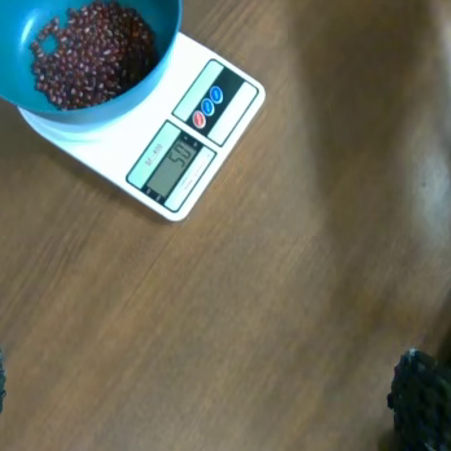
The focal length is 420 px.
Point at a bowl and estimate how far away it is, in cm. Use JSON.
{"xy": [4, 13], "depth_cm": 34.9}
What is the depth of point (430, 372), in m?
0.09
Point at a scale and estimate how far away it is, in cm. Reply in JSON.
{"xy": [157, 150], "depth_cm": 37.9}
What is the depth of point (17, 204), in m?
0.39
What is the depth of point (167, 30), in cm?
35.8
